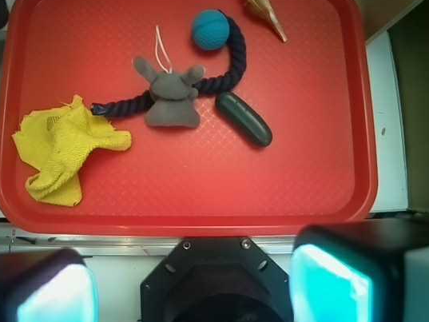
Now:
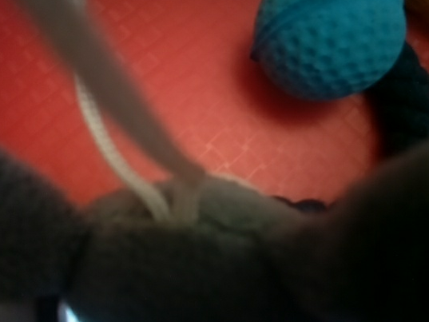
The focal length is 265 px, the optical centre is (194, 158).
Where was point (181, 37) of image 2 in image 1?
[174, 30]
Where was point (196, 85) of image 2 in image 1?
[179, 45]
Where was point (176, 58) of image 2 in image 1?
[173, 37]
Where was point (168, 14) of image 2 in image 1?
[169, 22]
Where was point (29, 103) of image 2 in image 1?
[129, 52]
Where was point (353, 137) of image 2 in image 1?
[227, 59]
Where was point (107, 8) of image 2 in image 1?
[150, 21]
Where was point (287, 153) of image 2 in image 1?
[206, 64]
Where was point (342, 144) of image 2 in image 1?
[223, 61]
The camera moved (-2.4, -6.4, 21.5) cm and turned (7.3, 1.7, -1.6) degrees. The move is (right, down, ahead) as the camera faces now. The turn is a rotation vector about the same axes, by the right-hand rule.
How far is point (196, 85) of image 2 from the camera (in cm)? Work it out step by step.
Same point in image 1: (179, 45)
Lens distortion: small
With the camera's turn undone = (179, 45) rotated by (-7.3, -1.7, 1.6) degrees = (174, 82)
Disparity in x = 174 - 196 = -22 px
Pixels from centre = 174 - 194 = -20 px
Depth = (focal length × move right - pixels from centre × move ahead) / disparity = (265 × (-2.4) - (-20) × 21.5) / (-22) = (-636 - (-430)) / (-22) = -206 / (-22) = 9.4 cm
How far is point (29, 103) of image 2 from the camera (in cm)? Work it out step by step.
Same point in image 1: (129, 52)
Lens distortion: too large to triangulate
Estimated depth ≈ 8.5 cm
